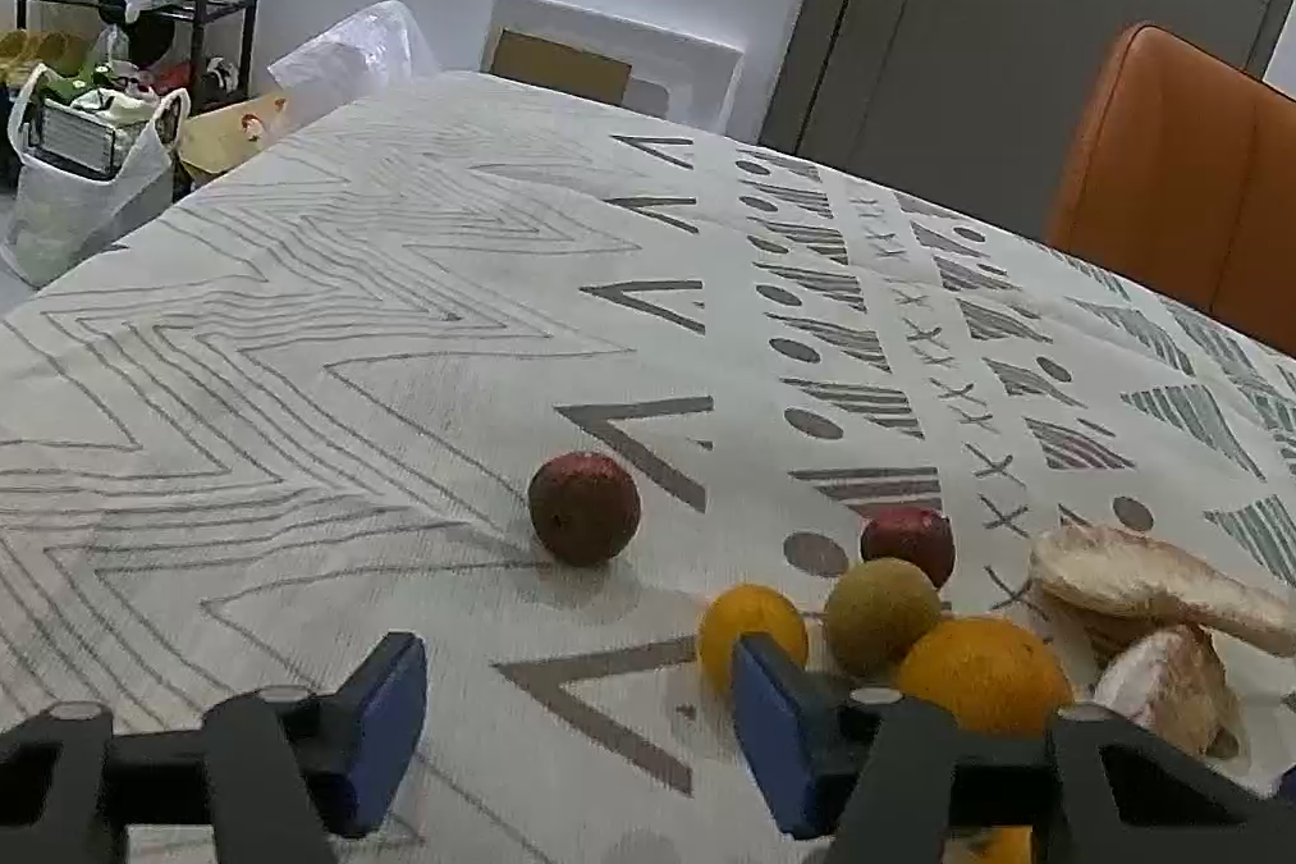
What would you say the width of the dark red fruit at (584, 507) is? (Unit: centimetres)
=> 2.6
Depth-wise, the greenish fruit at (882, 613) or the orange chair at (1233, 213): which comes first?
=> greenish fruit
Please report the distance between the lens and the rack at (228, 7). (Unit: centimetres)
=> 158.3
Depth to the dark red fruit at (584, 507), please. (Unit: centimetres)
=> 21.3
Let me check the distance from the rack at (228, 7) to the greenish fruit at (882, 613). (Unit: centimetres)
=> 177.3
